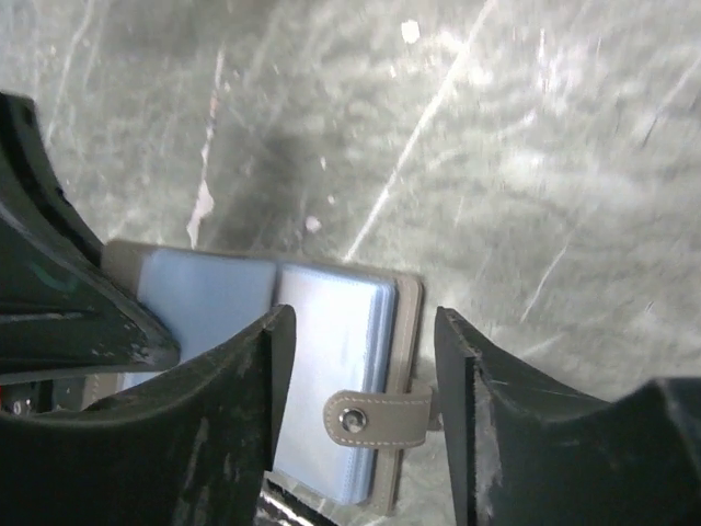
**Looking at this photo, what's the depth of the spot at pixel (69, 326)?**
approximately 18.5 cm

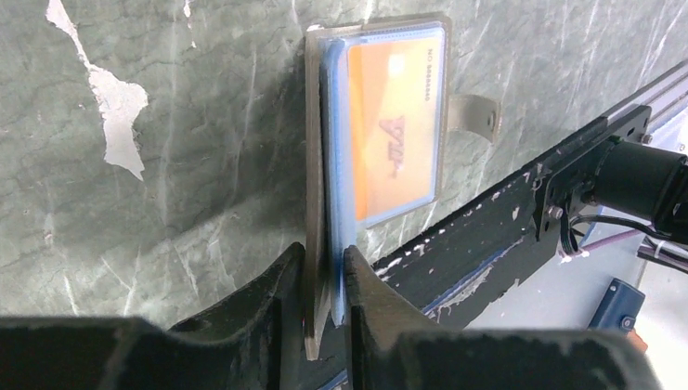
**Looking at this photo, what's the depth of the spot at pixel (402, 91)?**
approximately 19.9 cm

